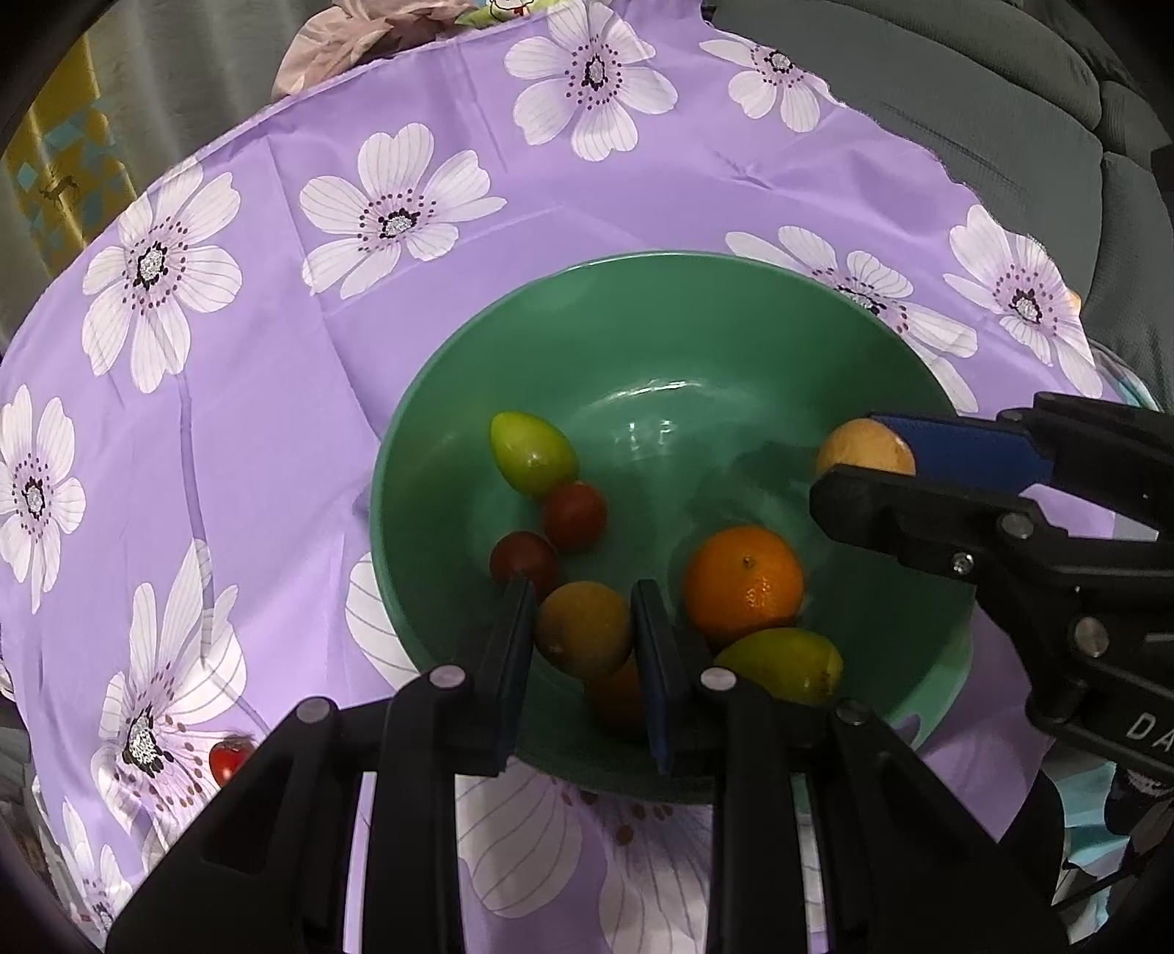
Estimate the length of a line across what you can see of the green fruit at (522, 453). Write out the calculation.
Physical size: about 3.2 cm
Endpoints: (497, 467), (561, 432)
Size in the image = sqrt((561 - 497)^2 + (467 - 432)^2) = 73 px
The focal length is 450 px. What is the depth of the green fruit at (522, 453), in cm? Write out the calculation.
Depth = focal length * physical size / size in the image = 450 * 3.2 / 73 = 19.7 cm
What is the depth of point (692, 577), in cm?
15.4
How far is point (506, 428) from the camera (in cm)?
19.3
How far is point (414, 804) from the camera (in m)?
0.047
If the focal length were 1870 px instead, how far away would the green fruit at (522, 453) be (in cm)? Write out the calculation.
Depth = focal length * physical size / size in the image = 1870 * 3.2 / 73 = 82.0 cm
